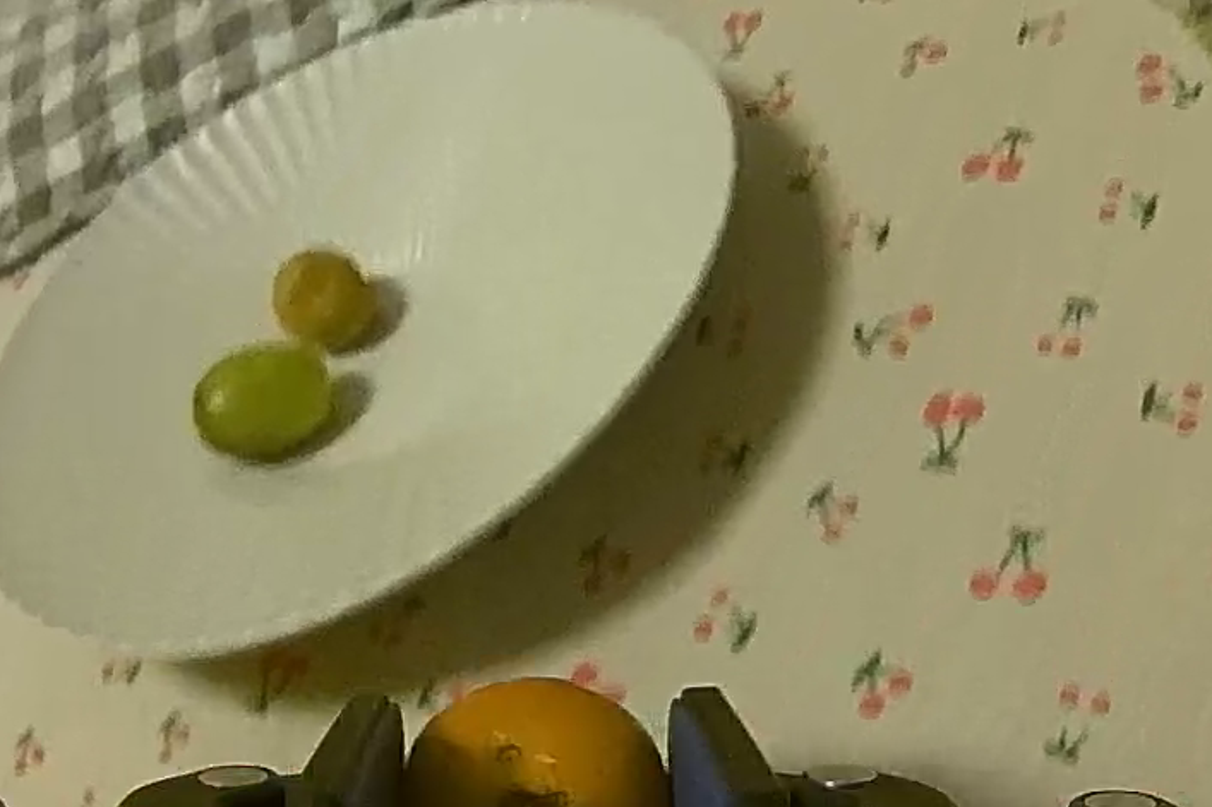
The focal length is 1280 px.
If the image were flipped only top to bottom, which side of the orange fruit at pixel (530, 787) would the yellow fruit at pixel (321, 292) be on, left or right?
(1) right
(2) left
(2)
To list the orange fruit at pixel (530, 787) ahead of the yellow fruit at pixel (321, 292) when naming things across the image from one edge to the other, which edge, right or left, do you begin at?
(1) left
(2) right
(2)
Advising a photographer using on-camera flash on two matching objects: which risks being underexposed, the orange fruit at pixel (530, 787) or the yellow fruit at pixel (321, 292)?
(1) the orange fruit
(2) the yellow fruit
(2)
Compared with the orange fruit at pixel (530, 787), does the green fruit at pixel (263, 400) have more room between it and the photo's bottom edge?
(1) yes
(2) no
(1)
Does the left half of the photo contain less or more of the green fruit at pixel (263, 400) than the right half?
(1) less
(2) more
(2)
